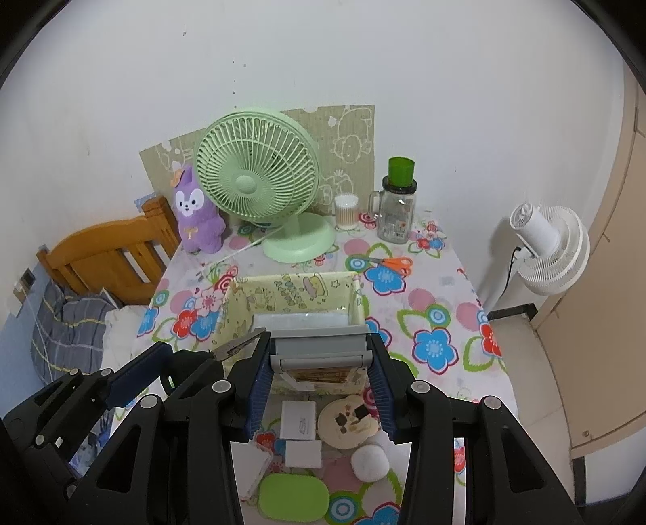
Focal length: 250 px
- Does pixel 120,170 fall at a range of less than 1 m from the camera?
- yes
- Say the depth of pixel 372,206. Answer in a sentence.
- Pixel 372,206 lies at roughly 54 cm from the camera.
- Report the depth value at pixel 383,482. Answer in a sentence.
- From the viewpoint of this photo, pixel 383,482 is 24 cm away.
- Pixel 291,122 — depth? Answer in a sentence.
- The camera is separated from pixel 291,122 by 30 cm.
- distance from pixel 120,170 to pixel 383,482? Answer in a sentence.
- The 3D distance between pixel 120,170 and pixel 383,482 comes to 91 cm.
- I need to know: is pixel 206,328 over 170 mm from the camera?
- yes
